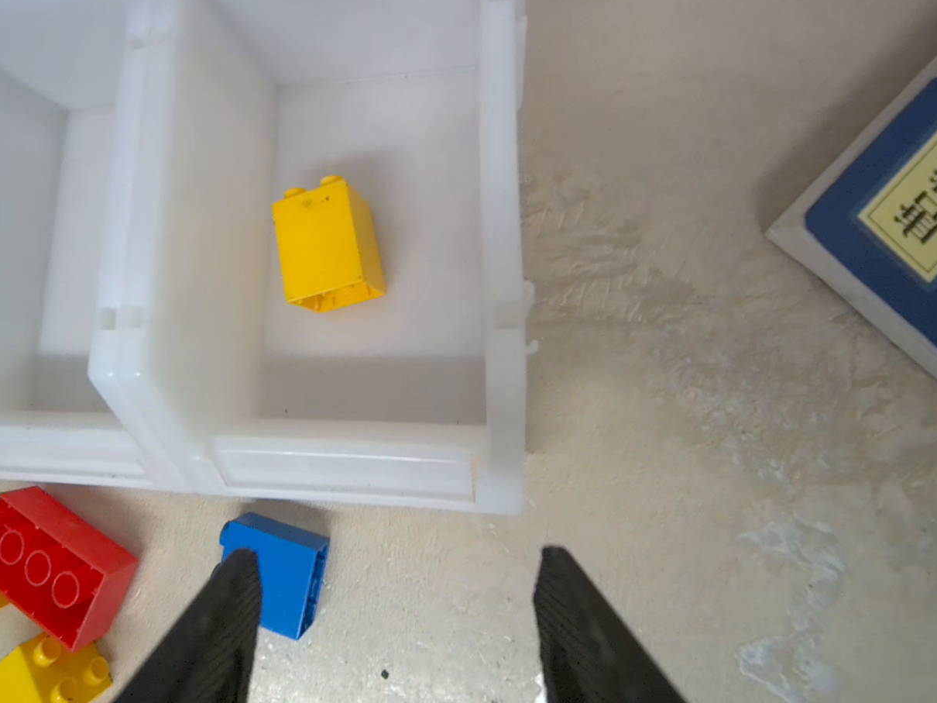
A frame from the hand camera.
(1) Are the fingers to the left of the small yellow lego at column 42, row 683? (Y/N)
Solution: N
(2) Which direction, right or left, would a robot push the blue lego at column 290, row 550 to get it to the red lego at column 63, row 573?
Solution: left
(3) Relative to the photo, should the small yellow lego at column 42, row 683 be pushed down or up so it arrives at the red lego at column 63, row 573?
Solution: up
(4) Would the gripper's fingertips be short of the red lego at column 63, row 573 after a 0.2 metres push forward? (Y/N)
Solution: N
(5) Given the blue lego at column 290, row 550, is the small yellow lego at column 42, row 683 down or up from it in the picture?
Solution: down
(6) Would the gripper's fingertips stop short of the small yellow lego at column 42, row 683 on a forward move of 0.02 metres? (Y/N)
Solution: Y
